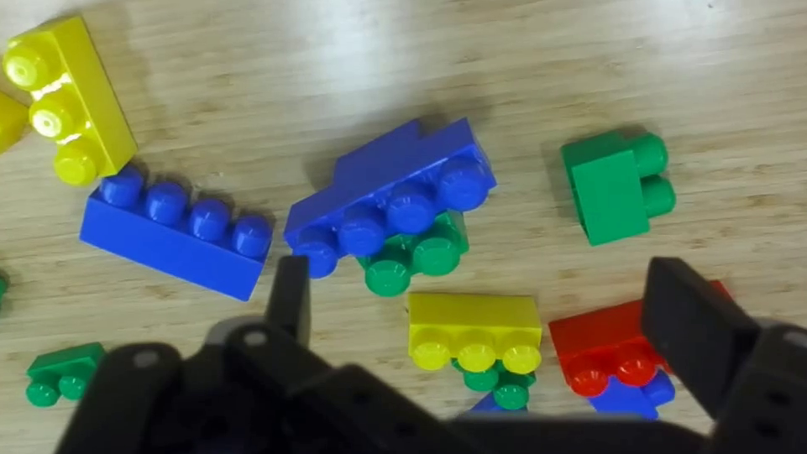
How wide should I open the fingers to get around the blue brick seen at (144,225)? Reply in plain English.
Best guess: 5.5 centimetres.
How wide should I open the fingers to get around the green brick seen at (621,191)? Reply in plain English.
Best guess: 6.2 centimetres.
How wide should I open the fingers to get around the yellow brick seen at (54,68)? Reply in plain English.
Best guess: 5.5 centimetres.
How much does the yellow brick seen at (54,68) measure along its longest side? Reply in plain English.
9.4 centimetres.
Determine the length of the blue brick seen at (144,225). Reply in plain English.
12.7 centimetres end to end.
